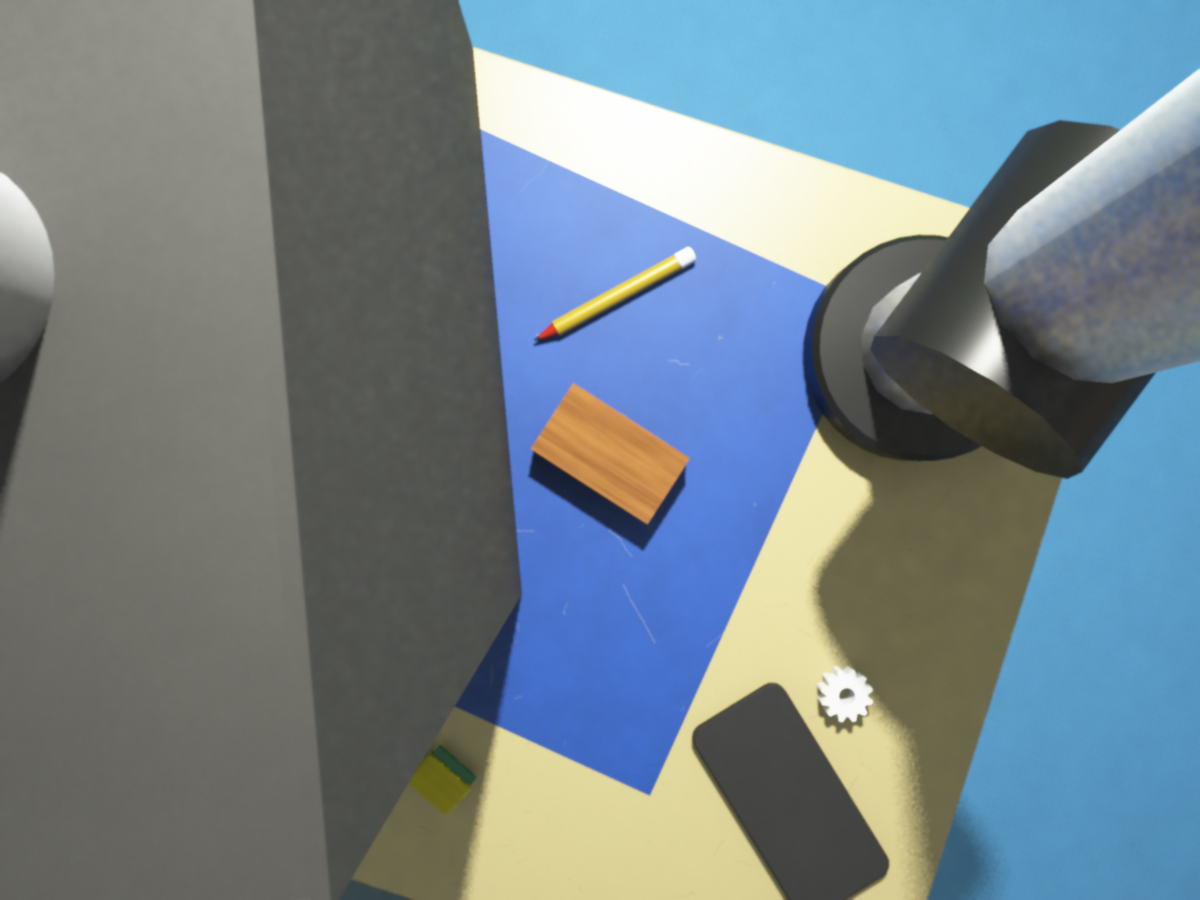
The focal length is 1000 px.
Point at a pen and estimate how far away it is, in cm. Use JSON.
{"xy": [619, 293], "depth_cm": 64.0}
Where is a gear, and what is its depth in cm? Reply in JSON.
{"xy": [851, 701], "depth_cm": 63.6}
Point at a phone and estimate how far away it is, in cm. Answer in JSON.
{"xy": [789, 797], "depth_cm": 63.8}
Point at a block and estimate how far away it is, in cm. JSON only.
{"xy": [610, 453], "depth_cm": 62.1}
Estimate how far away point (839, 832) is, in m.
0.638
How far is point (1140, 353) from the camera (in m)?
0.338
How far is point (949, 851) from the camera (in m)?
1.361
